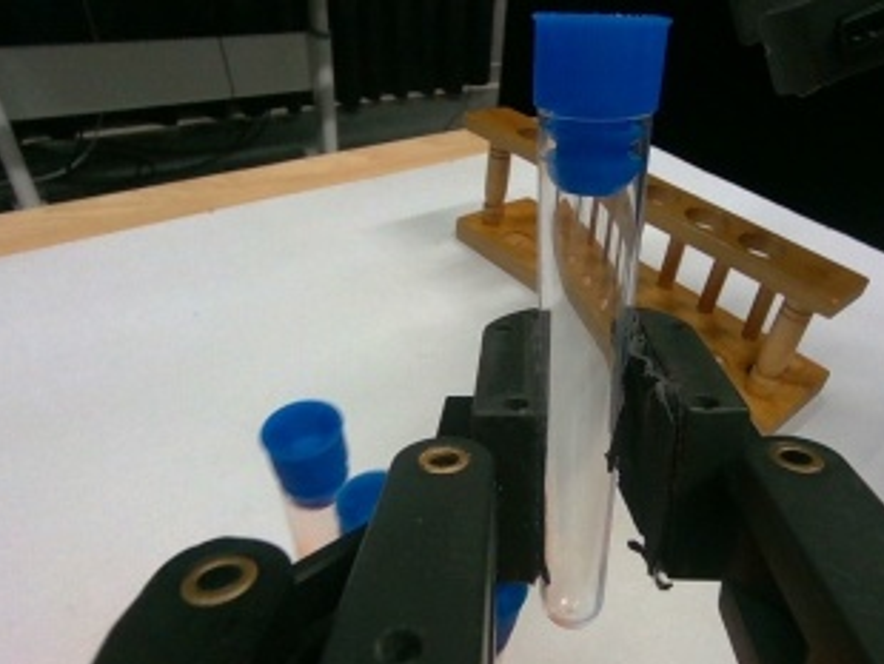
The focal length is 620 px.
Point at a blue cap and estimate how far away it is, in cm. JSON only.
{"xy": [303, 426], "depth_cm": 12.8}
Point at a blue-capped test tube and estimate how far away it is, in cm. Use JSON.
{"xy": [597, 55], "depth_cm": 5.8}
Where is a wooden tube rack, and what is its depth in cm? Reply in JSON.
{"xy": [808, 286], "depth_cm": 26.0}
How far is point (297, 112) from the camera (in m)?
2.21
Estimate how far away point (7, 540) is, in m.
0.22
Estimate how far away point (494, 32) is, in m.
2.61
